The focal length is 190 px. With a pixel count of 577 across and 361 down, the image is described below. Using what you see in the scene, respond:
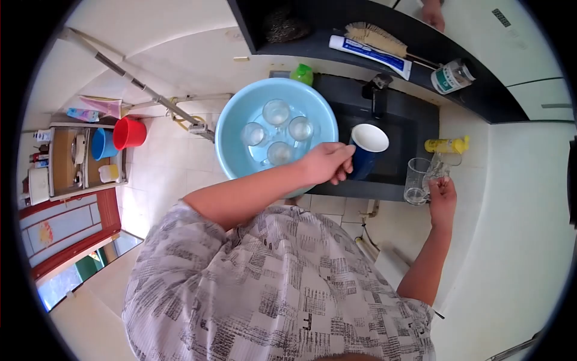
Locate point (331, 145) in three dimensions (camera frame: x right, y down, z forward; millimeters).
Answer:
(60, -72, 361)

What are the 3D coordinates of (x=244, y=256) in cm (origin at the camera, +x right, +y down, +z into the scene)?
(-7.8, 10.2, 23.1)

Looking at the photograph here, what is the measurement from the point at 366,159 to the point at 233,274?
13.77 inches

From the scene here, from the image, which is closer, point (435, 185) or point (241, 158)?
point (435, 185)

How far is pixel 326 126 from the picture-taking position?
1.919 feet

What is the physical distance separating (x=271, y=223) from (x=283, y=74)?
1.847 feet

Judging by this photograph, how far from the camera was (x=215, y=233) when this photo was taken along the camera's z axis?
0.287 m

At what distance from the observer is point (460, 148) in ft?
1.549

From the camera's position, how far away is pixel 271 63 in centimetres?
59.2

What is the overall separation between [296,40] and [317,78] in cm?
36.8

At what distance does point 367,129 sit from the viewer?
1.259ft

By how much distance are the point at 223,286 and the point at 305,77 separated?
24.79 inches

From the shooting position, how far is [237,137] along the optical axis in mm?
578

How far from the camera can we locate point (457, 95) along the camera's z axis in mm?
343

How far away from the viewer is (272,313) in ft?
0.517

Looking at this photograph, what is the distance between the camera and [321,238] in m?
0.343

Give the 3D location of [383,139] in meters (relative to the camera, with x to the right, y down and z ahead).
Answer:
(0.181, -0.093, 0.371)

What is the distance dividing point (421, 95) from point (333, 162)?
2.084 ft

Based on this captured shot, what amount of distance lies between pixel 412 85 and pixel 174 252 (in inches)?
35.05
